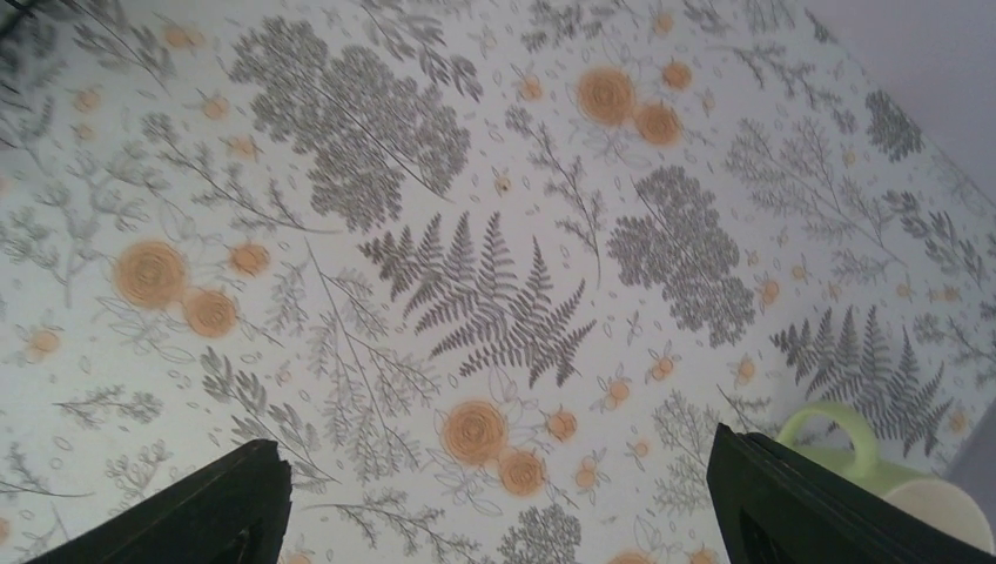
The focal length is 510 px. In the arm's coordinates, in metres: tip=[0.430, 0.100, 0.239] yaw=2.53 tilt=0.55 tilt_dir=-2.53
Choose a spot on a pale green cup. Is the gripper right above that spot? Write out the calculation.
Pale green cup: at (914, 490)
Going straight down, the gripper lands at: (440, 367)
Gap right in the image: about 0.245 m
Gap up in the image: about -0.063 m
Image right, in the arm's axes = (cos(yaw), sin(yaw)) = (cos(2.53), sin(2.53)) = (-0.819, 0.574)
Image up, in the arm's axes = (-sin(yaw), cos(yaw)) = (-0.574, -0.819)
Move = gap right * image right + gap up * image up = 0.245 * (-0.819, 0.574) + (-0.063) * (-0.574, -0.819) = (-0.164, 0.192) m
Target = tip + move = (0.430, 0.100) + (-0.164, 0.192) = (0.266, 0.292) m
Distance to move = sqrt((-0.164)^2 + 0.192^2) = 0.253 m
Lined up (within 0.02 m)? 0.253 >= 0.02, so no
